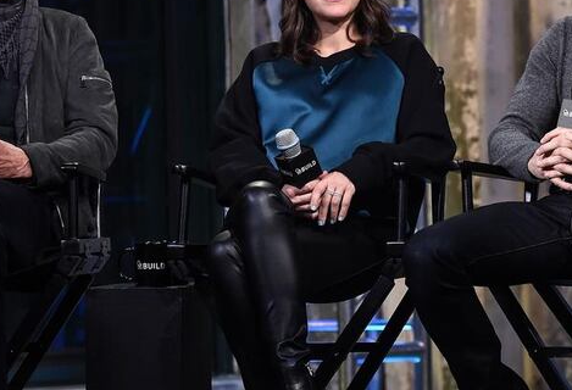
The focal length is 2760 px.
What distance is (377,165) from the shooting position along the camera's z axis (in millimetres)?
6654

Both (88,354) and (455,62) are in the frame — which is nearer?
(88,354)

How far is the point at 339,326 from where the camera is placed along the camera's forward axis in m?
8.71

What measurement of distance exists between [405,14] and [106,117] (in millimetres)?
1739

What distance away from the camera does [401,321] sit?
6561 mm

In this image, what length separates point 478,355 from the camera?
20.1 ft

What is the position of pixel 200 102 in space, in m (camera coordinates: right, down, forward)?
(-0.30, -0.32, 9.61)

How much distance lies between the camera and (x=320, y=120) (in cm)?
701

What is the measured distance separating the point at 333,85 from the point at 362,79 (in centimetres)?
8

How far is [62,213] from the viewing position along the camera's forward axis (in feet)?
22.8

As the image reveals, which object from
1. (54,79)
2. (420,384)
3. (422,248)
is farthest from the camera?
(420,384)

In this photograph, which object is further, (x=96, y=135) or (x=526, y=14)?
(x=526, y=14)

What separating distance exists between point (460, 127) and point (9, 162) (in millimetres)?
2794

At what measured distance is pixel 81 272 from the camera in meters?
6.70

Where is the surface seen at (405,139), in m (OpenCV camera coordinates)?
(0.30, -0.14, 6.94)

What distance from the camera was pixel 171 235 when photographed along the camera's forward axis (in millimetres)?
9413

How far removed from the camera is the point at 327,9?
718 centimetres

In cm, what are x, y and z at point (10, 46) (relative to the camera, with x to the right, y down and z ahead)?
(-73, -39, 734)

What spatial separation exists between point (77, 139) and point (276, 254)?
3.36 ft

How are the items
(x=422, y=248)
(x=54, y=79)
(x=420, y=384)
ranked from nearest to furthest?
(x=422, y=248) → (x=54, y=79) → (x=420, y=384)

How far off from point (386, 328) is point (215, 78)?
10.4 feet

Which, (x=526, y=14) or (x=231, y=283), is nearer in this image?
(x=231, y=283)

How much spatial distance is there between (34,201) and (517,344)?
2.72 m
